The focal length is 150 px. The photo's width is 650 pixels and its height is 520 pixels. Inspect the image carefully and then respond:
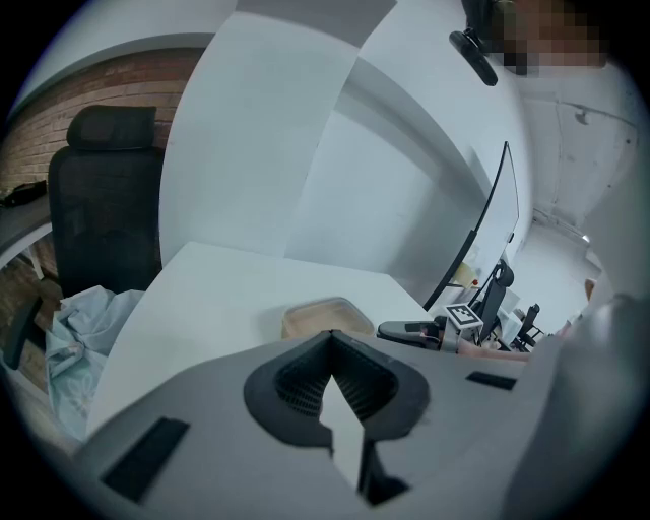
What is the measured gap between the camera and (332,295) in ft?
1.325

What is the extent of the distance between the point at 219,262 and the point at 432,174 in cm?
105.4

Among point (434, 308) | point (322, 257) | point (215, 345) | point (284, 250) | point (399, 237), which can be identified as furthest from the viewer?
point (434, 308)

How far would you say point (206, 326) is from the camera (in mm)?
194

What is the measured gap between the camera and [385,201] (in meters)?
0.702

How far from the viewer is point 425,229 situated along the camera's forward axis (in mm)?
878

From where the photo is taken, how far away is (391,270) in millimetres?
957

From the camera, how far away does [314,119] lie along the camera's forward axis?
32.0cm

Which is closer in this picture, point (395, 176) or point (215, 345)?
point (215, 345)

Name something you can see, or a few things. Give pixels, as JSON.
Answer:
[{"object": "thin dark screen", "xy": [477, 244]}, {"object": "black chair", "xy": [103, 223]}]

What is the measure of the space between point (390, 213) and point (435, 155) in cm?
44.4

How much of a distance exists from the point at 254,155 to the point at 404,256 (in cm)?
95.5

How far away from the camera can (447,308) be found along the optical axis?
240 millimetres

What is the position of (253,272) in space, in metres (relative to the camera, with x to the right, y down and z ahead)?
(-0.183, 0.036, 0.359)

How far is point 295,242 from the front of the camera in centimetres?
66.4

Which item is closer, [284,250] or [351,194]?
[284,250]

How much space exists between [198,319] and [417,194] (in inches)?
39.41

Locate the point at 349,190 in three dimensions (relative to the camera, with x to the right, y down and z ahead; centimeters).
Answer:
(9.9, -29.3, 62.5)
